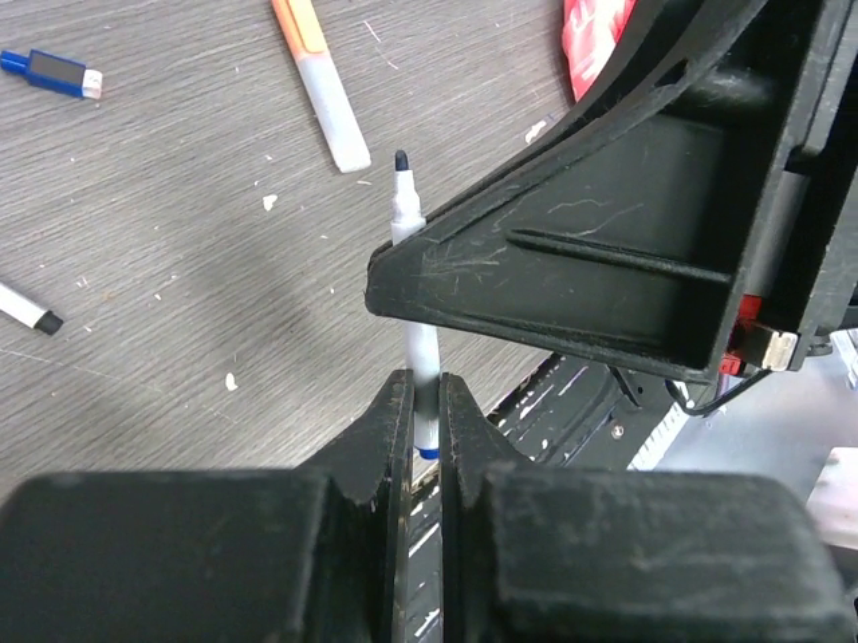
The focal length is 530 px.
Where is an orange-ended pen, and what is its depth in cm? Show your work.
Location: (296, 34)
Edges: (305, 89), (338, 76)
Span in the image = sqrt((338 - 305)^2 + (89 - 76)^2) = 35 px
Real span: about 2.2 cm
Depth = focal length * real span / span in the image = 530 * 2.2 / 35 = 33.3 cm
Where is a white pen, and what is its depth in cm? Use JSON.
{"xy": [421, 338], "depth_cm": 13.7}
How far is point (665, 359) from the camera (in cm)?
12.1
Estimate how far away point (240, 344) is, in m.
0.29
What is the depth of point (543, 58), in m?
0.45
